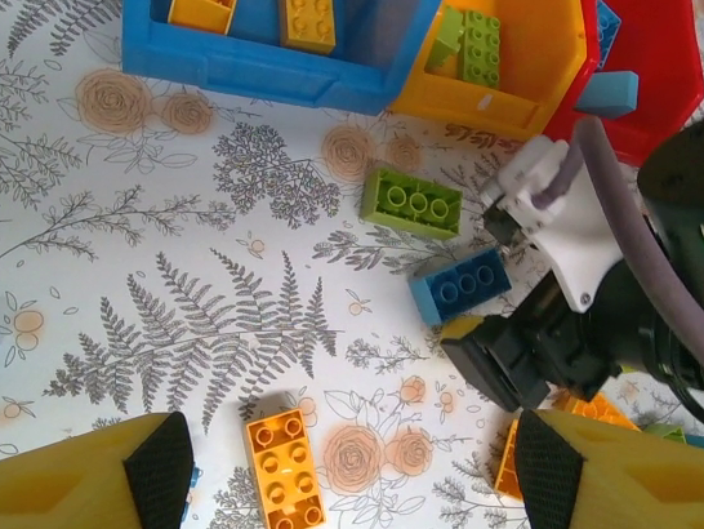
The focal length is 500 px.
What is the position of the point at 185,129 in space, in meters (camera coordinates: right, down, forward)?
(-0.100, -0.081, 0.296)

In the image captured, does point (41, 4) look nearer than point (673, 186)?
No

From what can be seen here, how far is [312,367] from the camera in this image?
30.5 cm

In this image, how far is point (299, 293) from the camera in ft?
1.014

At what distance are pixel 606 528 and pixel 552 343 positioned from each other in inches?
7.83

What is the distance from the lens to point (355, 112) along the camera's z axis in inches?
13.58

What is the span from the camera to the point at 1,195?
253mm

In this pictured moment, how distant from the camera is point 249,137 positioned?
0.311 metres

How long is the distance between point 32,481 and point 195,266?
0.732 ft

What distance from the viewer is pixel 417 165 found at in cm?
35.8

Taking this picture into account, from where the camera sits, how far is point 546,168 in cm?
24.0

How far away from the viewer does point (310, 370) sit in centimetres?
30.4

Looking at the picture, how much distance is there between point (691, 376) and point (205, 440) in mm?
240

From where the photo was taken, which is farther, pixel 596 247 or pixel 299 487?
pixel 299 487

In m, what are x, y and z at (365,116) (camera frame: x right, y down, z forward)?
(0.009, -0.103, 0.348)

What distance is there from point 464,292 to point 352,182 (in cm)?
10.3

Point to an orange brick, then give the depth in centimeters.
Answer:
(284,457), 27.1 centimeters

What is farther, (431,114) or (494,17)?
(494,17)
